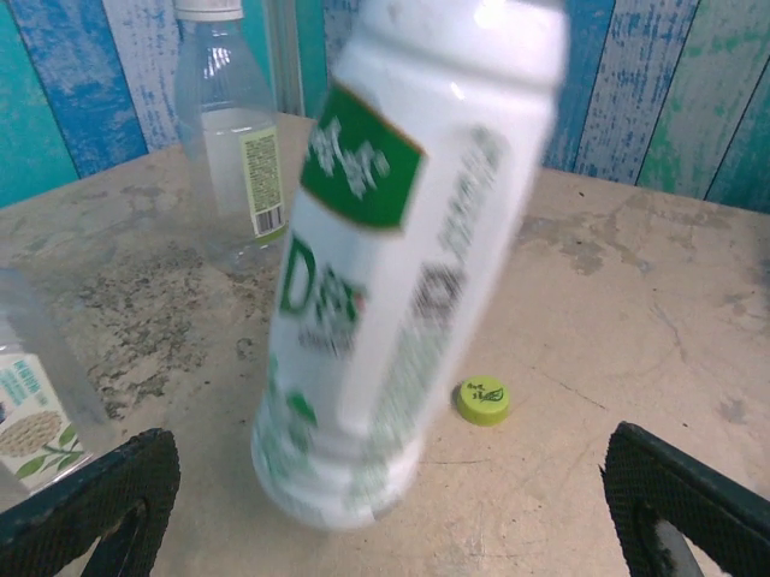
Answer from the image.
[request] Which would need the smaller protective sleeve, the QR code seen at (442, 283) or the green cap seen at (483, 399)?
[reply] The QR code.
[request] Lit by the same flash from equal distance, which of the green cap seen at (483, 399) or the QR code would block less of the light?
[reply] The QR code.
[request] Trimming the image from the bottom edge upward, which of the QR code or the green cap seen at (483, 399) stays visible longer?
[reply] The QR code.
